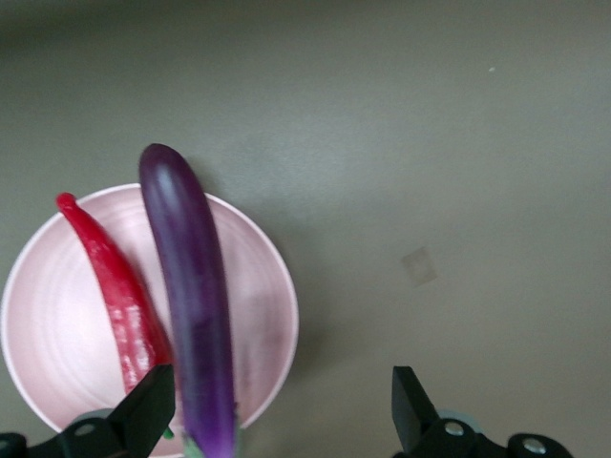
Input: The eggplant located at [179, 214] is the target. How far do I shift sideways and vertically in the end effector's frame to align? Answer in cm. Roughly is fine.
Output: 7 to the left, 7 up
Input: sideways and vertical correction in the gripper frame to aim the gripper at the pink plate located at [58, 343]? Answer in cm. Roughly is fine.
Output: 17 to the left, 3 down
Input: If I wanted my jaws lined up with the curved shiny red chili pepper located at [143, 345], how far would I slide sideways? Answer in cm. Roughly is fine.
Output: 10 to the left
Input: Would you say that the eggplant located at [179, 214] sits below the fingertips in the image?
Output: no
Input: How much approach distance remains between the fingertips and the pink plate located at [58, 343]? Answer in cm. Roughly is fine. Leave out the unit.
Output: 10
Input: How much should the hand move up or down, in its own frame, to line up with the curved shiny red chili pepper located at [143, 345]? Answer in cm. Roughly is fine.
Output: 2 down
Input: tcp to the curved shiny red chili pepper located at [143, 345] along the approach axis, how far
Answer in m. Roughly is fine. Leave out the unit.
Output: 0.09
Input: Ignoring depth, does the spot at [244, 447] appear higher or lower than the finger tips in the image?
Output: lower
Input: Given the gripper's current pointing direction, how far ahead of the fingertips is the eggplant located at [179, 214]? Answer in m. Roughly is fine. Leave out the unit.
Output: 0.06
